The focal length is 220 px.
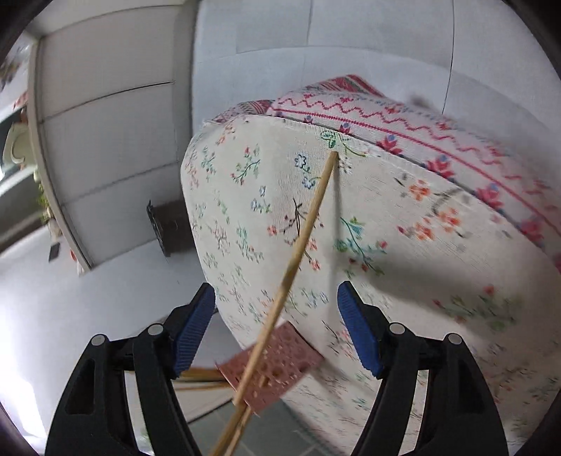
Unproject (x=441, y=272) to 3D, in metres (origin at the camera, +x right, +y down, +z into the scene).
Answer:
(0.085, 0.021, 0.087)

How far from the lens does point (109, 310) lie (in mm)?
700

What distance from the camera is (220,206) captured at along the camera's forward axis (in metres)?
0.253

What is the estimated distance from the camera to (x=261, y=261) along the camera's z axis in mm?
223

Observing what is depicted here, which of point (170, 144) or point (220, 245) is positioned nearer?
point (220, 245)

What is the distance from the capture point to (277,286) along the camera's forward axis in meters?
0.219

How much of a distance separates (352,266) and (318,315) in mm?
81

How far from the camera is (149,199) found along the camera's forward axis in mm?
942

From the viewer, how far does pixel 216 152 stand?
0.224 metres

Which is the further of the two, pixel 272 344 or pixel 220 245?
pixel 220 245

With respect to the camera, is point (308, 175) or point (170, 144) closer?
point (308, 175)

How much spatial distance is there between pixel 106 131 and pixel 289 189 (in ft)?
3.073

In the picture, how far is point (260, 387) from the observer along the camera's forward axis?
180mm

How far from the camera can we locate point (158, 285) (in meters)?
0.860

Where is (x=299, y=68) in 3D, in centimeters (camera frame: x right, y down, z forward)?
(5.1, -35.9, 37.5)

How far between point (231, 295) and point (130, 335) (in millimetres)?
659

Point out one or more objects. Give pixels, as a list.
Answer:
- leaning chopstick [301,245]

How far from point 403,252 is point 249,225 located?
14.6 cm
